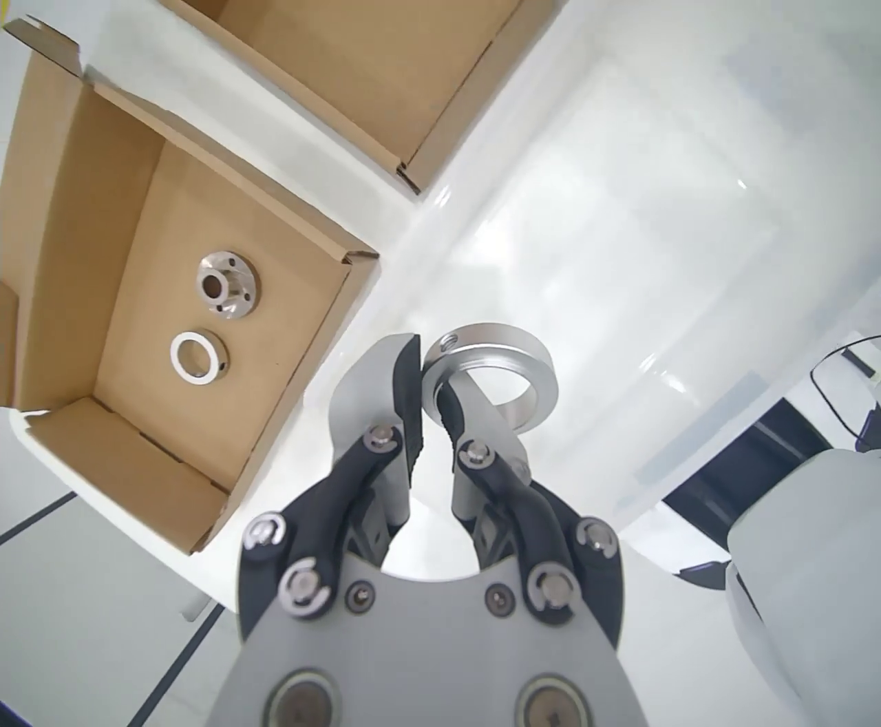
Input: If the gripper is at the image centre, which way, right or left, must it move in the image to reach the silver washer located at (228, 283)?
Output: left
Input: When the small metal bolt located at (500, 602) is spotted after the silver washer located at (228, 283) during a straight side-to-side glance across the photo, toward which side, right or left, is the glance moving?
Output: right
Input: Viewed upside down, would the small metal bolt located at (500, 602) look higher in the photo than the silver washer located at (228, 283)?
Output: yes
Input: If paint floods the photo upward from the bottom, does the small metal bolt located at (500, 602) stay clear of it longer than the silver washer located at (228, 283)?
Output: no
